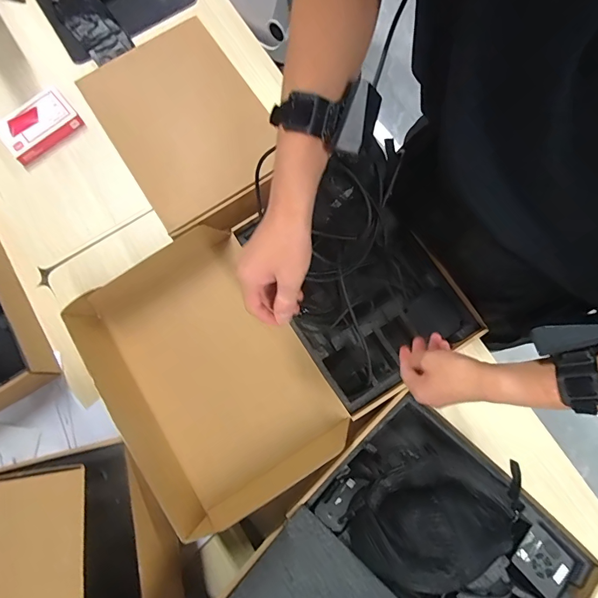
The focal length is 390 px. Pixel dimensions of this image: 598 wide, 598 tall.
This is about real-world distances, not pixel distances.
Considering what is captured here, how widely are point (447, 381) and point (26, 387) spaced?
2.122 ft

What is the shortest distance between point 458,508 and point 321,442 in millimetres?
204

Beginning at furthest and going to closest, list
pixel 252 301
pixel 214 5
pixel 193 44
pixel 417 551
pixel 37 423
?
pixel 214 5, pixel 193 44, pixel 37 423, pixel 417 551, pixel 252 301

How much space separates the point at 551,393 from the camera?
402 millimetres

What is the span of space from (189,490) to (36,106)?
764mm

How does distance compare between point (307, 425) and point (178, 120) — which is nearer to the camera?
point (307, 425)

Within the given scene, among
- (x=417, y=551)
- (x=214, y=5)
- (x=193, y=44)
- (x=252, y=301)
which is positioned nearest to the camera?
(x=252, y=301)

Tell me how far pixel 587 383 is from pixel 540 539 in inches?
13.28

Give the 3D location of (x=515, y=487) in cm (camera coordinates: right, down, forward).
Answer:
(30.5, 26.5, 55.1)

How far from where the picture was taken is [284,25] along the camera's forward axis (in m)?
1.08

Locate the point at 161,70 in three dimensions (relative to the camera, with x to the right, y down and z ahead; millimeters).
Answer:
(-254, -422, 725)

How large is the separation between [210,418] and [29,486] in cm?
22.4

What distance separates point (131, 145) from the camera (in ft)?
2.55

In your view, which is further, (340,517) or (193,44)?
(193,44)

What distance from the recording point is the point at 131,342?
0.55 m

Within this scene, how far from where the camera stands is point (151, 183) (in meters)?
0.85

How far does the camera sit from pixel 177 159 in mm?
850

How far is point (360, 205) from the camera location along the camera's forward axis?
1.838ft

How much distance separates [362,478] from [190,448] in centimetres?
26.2

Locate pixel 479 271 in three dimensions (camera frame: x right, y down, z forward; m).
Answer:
(0.238, -0.036, 0.517)

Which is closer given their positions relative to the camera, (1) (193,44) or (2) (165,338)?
(2) (165,338)

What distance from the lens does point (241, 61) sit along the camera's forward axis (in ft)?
3.11

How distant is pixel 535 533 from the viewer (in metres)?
0.58
